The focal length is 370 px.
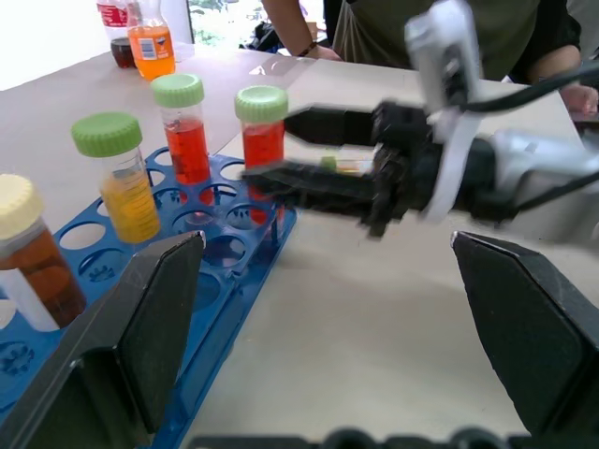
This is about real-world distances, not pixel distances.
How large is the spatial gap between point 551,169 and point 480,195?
0.113 feet

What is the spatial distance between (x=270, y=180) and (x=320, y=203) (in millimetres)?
32

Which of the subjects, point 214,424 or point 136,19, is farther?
point 136,19

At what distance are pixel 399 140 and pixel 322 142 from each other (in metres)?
0.089

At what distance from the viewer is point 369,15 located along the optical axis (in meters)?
0.750

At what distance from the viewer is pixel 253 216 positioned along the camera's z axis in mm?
272

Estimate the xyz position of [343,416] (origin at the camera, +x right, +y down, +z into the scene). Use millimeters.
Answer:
(24, 105, 201)

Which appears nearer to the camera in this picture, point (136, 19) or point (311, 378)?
point (311, 378)

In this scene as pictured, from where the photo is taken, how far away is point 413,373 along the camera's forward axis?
219 millimetres

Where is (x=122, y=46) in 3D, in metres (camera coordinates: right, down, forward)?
(-0.318, -0.322, 0.661)

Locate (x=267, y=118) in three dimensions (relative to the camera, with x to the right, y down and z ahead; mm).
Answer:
(-21, -69, 240)

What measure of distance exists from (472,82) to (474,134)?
24mm

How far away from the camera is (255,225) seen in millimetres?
263

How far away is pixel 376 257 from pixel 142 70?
54.9 centimetres

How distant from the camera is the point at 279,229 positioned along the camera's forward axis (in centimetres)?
29.0

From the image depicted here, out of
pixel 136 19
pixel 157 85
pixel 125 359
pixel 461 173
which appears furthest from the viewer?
pixel 136 19

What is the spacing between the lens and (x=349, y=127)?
0.872 ft

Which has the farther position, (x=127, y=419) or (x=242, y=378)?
(x=242, y=378)

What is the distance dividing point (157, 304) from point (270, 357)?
0.173 m

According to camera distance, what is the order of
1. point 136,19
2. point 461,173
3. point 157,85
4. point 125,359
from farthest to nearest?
point 136,19 → point 157,85 → point 461,173 → point 125,359

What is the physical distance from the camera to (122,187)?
0.229 metres

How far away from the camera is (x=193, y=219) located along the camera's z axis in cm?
27.0

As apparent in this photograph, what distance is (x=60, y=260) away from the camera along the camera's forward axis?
186 mm
